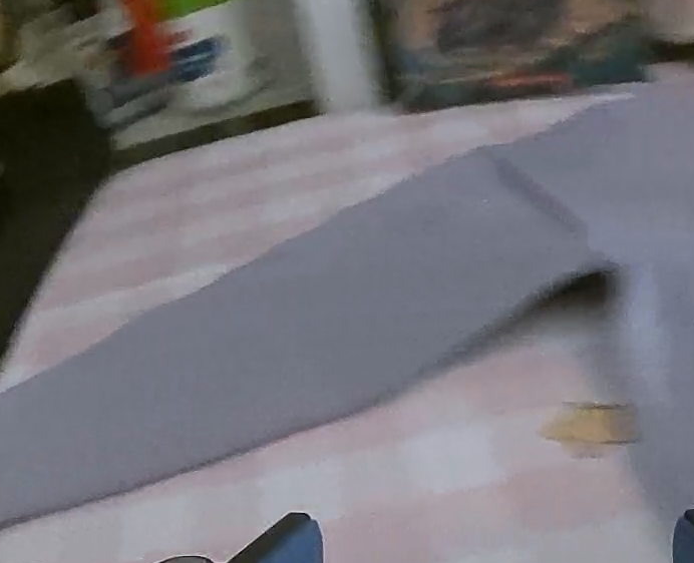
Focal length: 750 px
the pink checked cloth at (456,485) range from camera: 224 millimetres
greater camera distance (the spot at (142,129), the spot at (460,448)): the spot at (142,129)
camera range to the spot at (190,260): 390 millimetres
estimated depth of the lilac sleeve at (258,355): 304 millimetres
